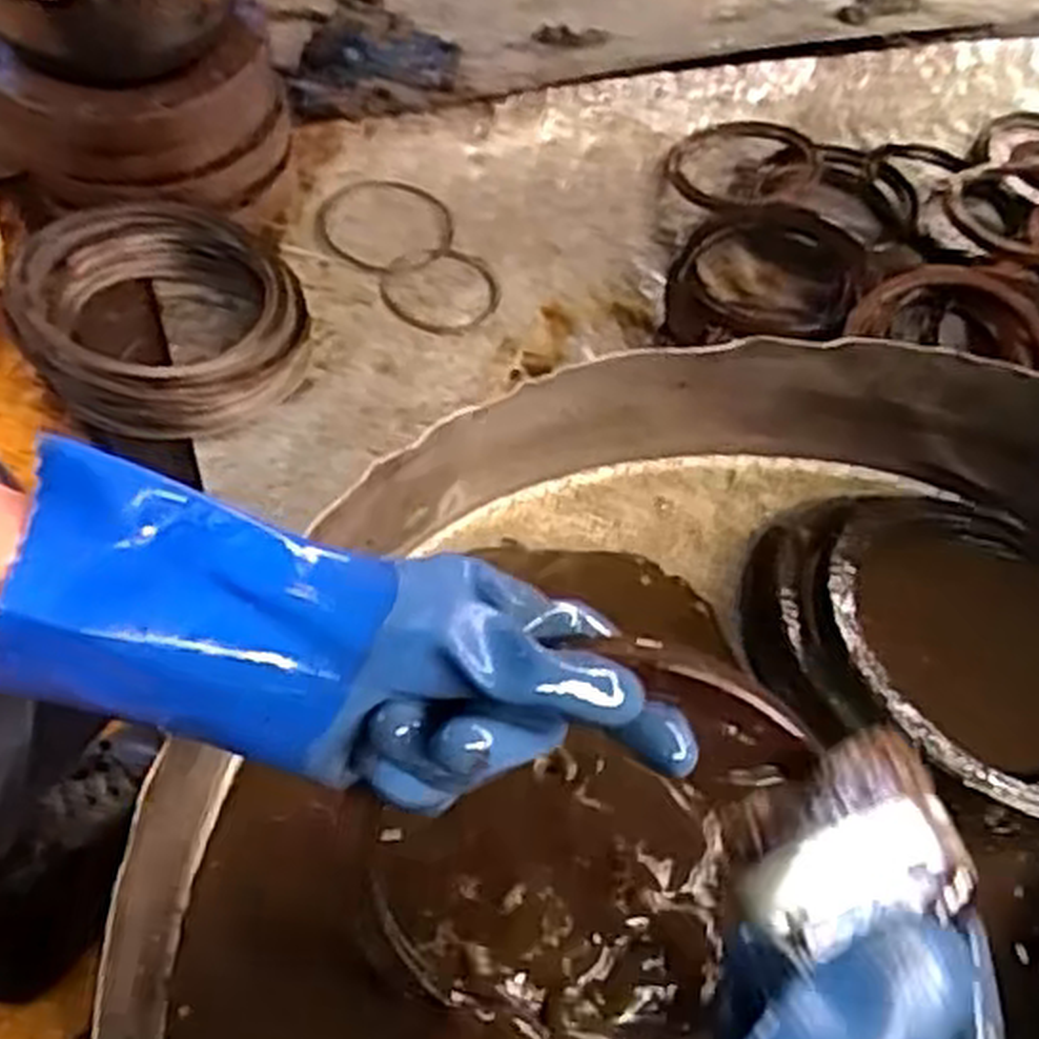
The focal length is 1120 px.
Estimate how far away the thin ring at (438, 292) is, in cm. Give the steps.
Edge pixels: (377, 292), (501, 292)
True span ≈ 11.2 cm
Span in pixels = 501 - 377 = 124 px
Distance from the camera = focal length · true span / span in pixels = 1120 · 11.2 / 124 = 101.2 cm
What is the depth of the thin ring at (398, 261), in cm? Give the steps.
Edge pixels: (314, 228), (455, 228)
True span ≈ 13.1 cm
Span in pixels = 455 - 314 = 141 px
Distance from the camera = focal length · true span / span in pixels = 1120 · 13.1 / 141 = 104.1 cm
